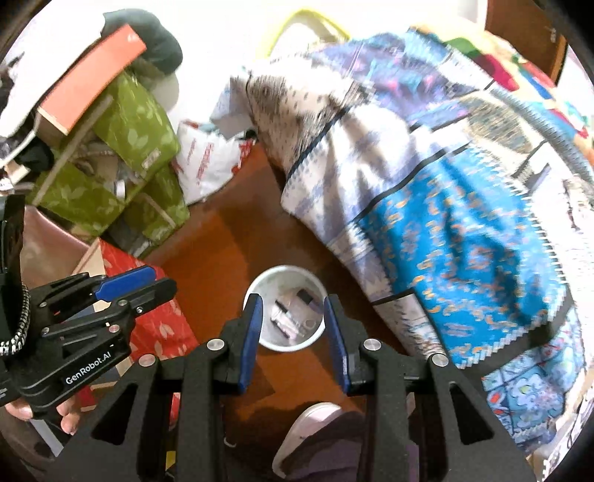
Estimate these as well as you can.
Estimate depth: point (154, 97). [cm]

65.9 cm

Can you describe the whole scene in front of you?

A white round container holding a few small items sits on a reddish-brown floor, between the two jaws of a black gripper. A colourful patchwork cover is spread out on the right, while green patterned storage boxes and bags are piled on the left. Part of a hand is visible near another black gripper at the left edge, and a light-coloured shoe is at the bottom.

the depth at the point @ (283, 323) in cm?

61.5 cm

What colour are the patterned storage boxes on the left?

They are green.

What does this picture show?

It shows a cluttered room seen past black gripper jaws, with a round white container on a brown floor beside a patchwork-covered surface.

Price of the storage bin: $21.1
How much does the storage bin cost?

The storage bin costs $21.1.

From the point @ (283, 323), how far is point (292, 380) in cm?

17.5 cm

